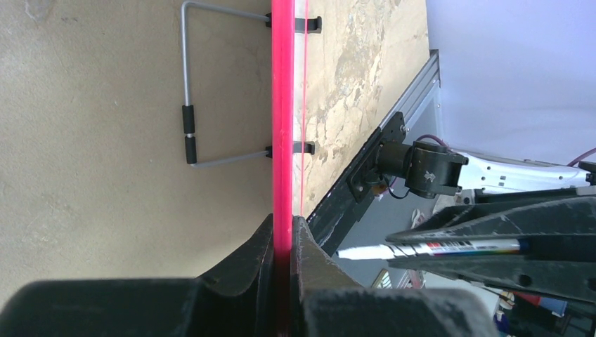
Prompt: Camera distance of the point at 216,270?
Response: About 8.2 cm.

Prompt: What's the camera depth reading for the point at 162,138?
Response: About 27.9 cm.

Prompt: If you stretched a string from the point at 340,210 straight to the point at 36,199, how long would it be?
Response: About 41.5 cm.

Prompt: Farther one, the point at 240,205 or the point at 568,63?
Response: The point at 568,63.

Prompt: Is the gap between the camera and the point at 36,199 smaller than 40 cm? Yes or no?
Response: Yes.

Prompt: Could you estimate how far the point at 139,192 is from the camera?
Response: About 27.5 cm.

Prompt: Between the point at 568,63 and the point at 216,270, how far is it?
Response: About 73.6 cm.

Prompt: How far is the point at 162,138 away from the point at 139,192?
Response: About 5.3 cm.

